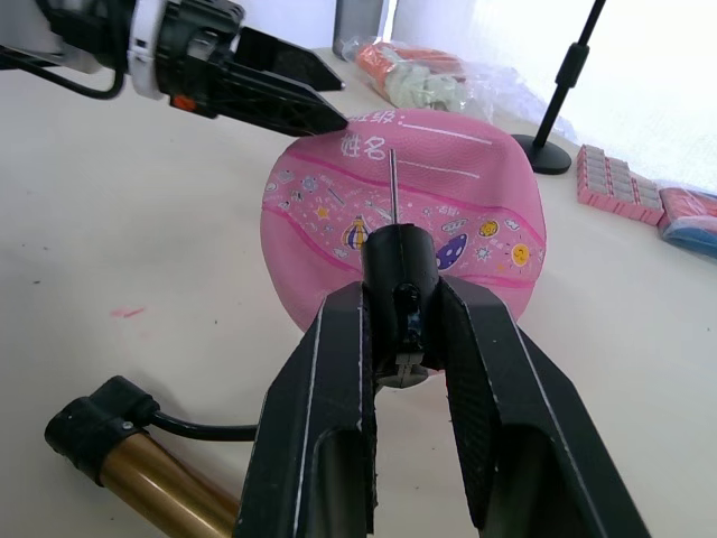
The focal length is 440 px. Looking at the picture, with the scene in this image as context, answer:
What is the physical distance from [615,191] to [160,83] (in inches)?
19.52

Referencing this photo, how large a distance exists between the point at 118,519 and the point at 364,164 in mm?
227

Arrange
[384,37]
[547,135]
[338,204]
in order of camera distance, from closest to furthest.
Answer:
[338,204] → [547,135] → [384,37]

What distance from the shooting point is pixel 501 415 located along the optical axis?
6.0cm

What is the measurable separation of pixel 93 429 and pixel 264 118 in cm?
18.5

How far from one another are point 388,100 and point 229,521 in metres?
0.59

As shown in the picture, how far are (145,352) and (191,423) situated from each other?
0.07 metres

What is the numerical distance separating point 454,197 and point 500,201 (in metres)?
0.03

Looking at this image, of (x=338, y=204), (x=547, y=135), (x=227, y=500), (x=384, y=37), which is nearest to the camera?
(x=227, y=500)

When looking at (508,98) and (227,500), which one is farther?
(508,98)

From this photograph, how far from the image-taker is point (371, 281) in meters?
0.10

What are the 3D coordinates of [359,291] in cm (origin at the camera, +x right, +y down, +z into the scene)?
(0.0, 0.5, 9.3)

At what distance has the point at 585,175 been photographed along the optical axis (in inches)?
21.37

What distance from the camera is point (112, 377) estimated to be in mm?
247

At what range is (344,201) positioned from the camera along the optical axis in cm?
26.9

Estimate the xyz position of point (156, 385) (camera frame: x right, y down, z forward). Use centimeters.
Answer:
(-12.4, 7.2, 26.7)

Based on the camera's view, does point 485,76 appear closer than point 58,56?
No

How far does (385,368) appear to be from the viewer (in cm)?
9.3

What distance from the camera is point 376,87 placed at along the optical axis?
669 millimetres

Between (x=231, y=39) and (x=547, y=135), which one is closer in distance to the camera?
(x=231, y=39)

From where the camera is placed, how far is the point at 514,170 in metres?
0.24

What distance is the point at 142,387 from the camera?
0.26m

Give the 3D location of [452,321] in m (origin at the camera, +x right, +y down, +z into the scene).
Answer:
(0.018, 0.011, 0.087)
